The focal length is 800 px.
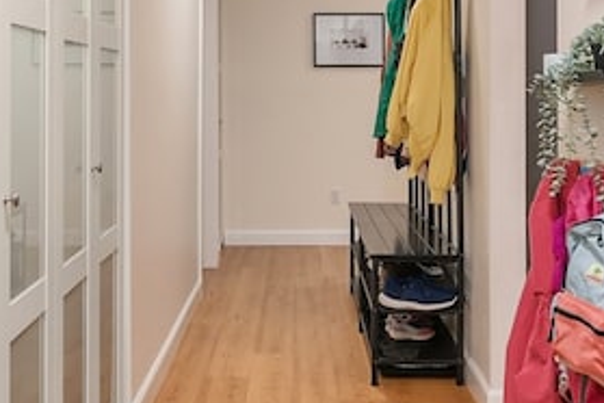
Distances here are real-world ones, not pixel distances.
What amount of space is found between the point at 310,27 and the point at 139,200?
3.62 m

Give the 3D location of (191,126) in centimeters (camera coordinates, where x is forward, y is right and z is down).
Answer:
(425, -59, -41)

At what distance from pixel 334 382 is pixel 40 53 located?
213 cm

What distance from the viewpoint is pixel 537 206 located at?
1885mm

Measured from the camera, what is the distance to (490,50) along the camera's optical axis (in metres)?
2.99

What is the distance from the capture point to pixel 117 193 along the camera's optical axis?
2.66 metres

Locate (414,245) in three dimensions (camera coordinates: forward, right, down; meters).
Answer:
(3.67, 0.51, 0.19)

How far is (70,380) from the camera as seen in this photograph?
7.10 ft

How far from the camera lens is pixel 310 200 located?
6405 millimetres

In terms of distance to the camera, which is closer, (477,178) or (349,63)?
(477,178)

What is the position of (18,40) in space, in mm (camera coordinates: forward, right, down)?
(1675, -607, -346)

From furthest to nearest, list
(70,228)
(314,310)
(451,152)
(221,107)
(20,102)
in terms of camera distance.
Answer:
1. (221,107)
2. (314,310)
3. (451,152)
4. (70,228)
5. (20,102)

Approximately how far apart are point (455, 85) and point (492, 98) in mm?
341

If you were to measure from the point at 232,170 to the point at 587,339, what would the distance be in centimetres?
490

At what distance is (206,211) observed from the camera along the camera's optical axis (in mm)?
5540

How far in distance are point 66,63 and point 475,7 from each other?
1.81 m

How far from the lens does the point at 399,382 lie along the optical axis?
352cm

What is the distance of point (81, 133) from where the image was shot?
86.2 inches

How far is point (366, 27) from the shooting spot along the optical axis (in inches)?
245

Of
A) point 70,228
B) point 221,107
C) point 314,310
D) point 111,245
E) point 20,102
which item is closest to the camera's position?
point 20,102

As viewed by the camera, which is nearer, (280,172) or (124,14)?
(124,14)

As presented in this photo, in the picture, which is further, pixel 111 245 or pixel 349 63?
pixel 349 63

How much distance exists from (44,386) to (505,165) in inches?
72.9
